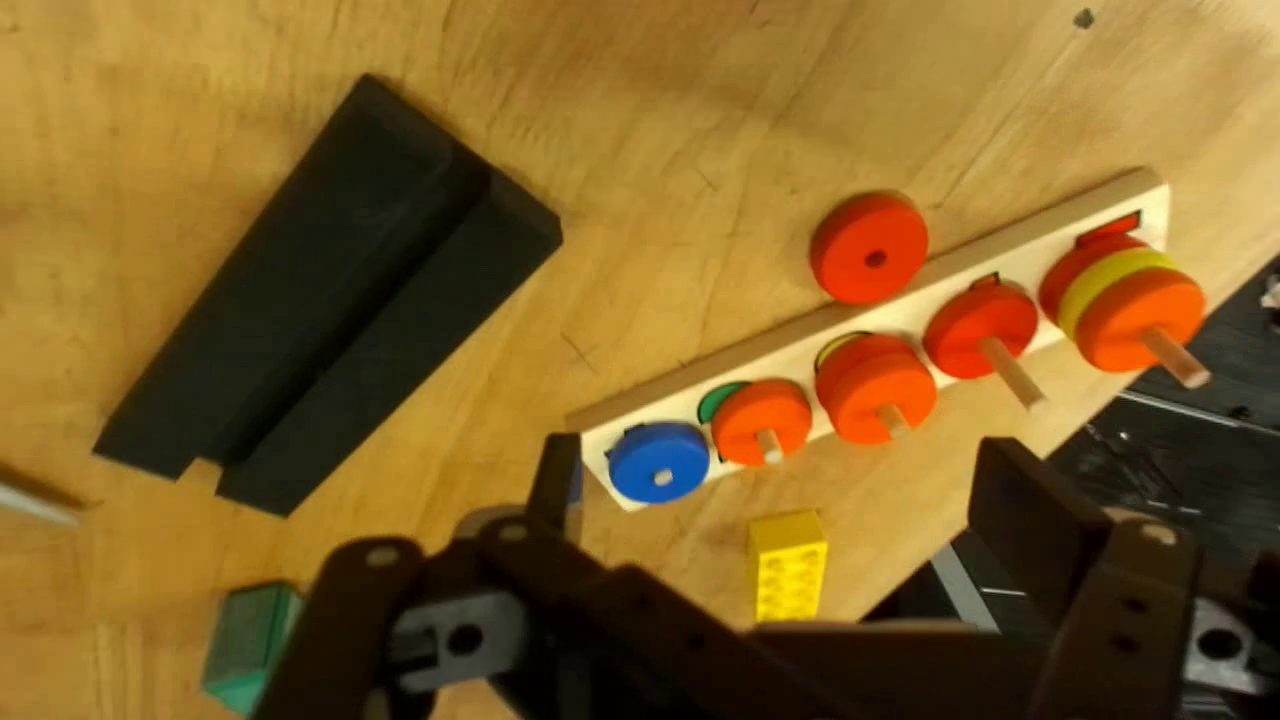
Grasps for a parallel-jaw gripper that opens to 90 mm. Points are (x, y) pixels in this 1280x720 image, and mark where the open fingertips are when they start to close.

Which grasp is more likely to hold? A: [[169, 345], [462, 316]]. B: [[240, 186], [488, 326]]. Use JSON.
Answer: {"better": "B", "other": "too_narrow"}

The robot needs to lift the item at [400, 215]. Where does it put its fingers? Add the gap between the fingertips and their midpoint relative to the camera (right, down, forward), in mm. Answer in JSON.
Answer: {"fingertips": [[169, 256], [439, 389]], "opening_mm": 86, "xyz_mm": [-99, -10, 225]}

